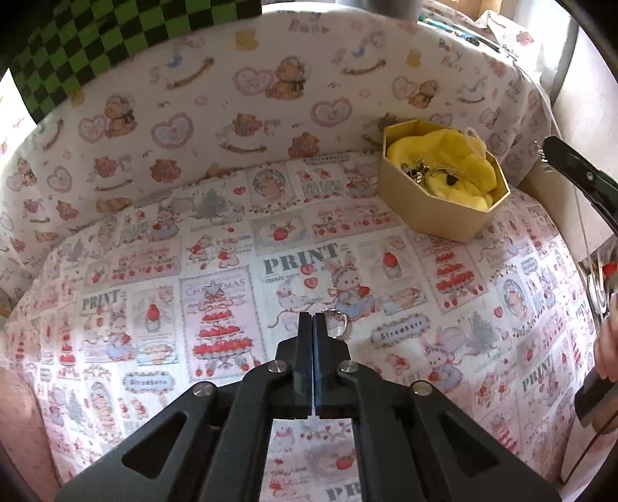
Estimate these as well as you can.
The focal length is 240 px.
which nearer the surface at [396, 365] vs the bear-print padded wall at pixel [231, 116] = The surface at [396, 365].
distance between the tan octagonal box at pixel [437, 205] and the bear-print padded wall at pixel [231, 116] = 16.8 cm.
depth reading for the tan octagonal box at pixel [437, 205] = 14.6 cm.
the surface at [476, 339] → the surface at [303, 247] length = 14.9 cm.
